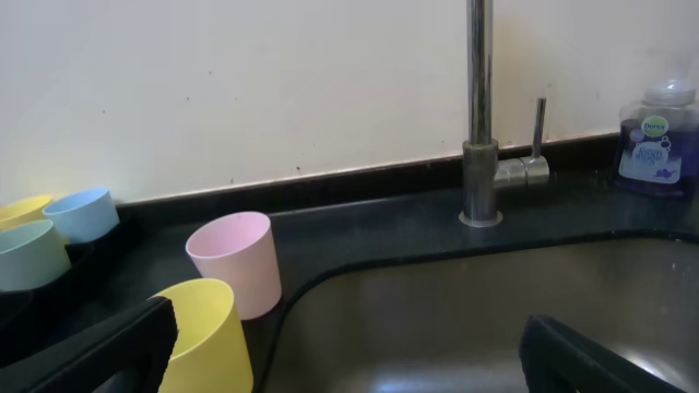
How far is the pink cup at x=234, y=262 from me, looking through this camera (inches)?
11.8 in
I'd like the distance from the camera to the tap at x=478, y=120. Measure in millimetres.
369 mm
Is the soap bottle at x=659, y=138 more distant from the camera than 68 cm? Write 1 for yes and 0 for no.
0
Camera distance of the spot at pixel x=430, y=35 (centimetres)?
43.7 cm
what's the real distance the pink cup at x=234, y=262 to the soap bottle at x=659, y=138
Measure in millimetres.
471 mm
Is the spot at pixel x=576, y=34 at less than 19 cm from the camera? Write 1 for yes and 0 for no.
0
